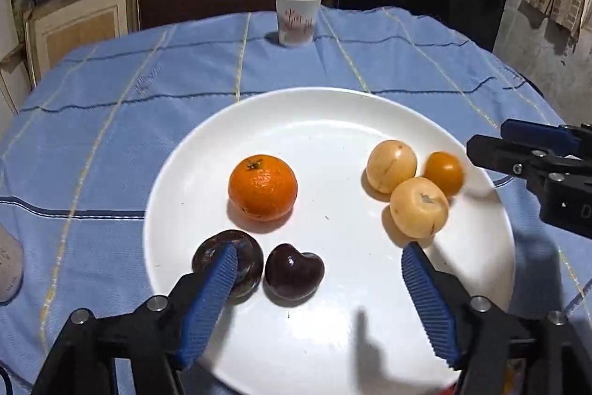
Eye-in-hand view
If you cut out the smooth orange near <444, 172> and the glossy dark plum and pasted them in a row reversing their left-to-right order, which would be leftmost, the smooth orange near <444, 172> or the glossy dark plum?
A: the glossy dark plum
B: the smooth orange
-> B
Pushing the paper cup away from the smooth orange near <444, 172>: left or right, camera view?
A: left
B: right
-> A
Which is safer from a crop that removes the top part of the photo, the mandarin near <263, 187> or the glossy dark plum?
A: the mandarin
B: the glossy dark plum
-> B
